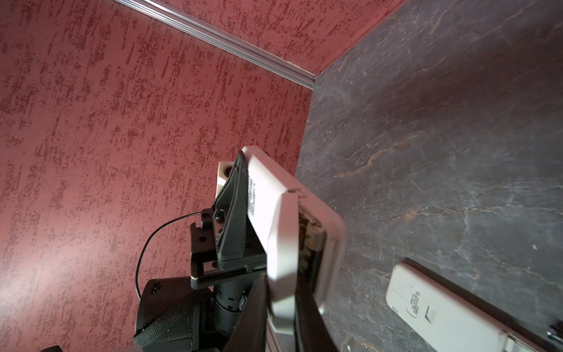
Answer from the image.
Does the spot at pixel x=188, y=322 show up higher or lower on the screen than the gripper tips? lower
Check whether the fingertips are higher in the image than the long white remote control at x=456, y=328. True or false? true
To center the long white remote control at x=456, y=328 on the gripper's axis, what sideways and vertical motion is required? right by 16.6 cm, then down by 11.5 cm
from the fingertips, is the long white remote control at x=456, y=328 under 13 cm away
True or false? false
